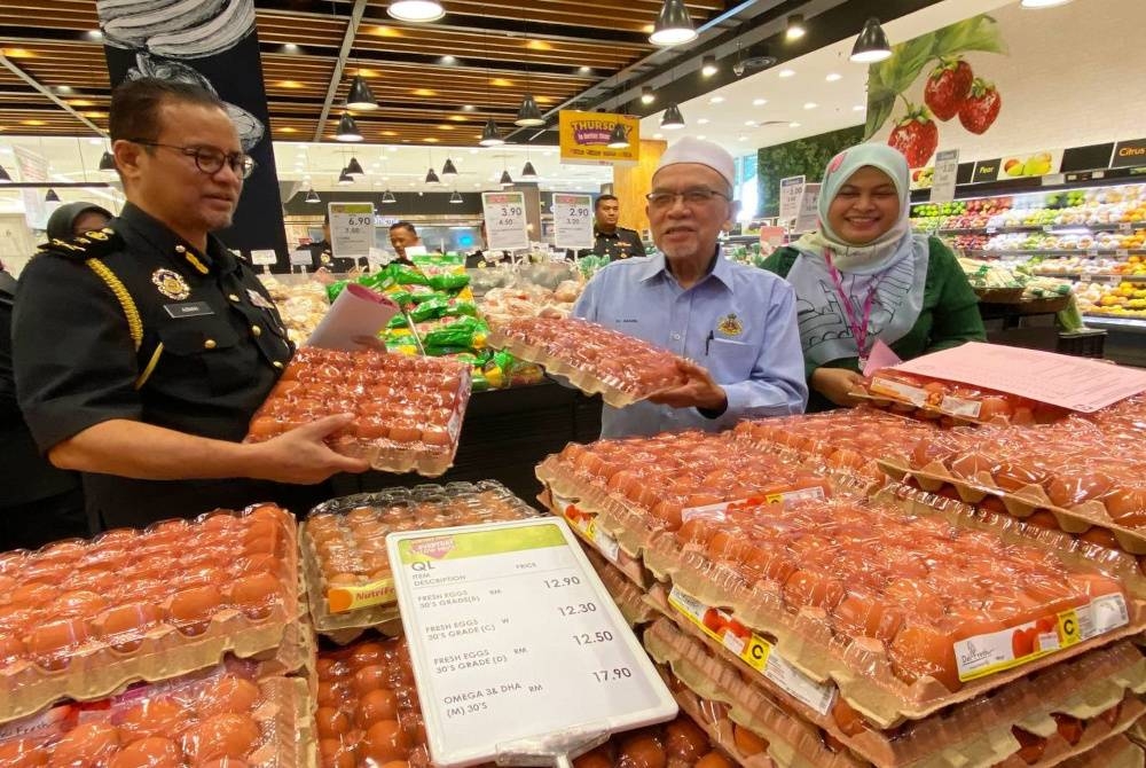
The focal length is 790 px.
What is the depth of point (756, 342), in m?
1.663
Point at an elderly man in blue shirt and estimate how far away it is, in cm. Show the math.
Location: (699, 307)
Edges: (669, 149), (722, 429)
Apparent size = sqrt((722 - 669)**2 + (429 - 149)**2) = 285 px
Real size ~ 60.1 cm
Depth = focal length * real size / apparent size = 790 * 60.1 / 285 = 166.6 cm
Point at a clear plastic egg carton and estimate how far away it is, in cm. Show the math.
Location: (362, 545)
Edges: (307, 590), (493, 480)
Apparent size = sqrt((493 - 307)**2 + (590 - 480)**2) = 216 px
Real size ~ 30.1 cm
Depth = focal length * real size / apparent size = 790 * 30.1 / 216 = 110.1 cm
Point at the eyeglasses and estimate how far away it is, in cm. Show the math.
Location: (211, 158)
Edges: (130, 140), (254, 167)
Apparent size = sqrt((254 - 130)**2 + (167 - 140)**2) = 127 px
Real size ~ 21.2 cm
Depth = focal length * real size / apparent size = 790 * 21.2 / 127 = 131.9 cm
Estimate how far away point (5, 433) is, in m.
1.987
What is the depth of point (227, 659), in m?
0.823
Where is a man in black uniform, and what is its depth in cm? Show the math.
Location: (161, 330)
Edges: (143, 79), (174, 512)
Apparent size = sqrt((174 - 143)**2 + (512 - 79)**2) = 434 px
Real size ~ 69.6 cm
Depth = focal length * real size / apparent size = 790 * 69.6 / 434 = 126.7 cm
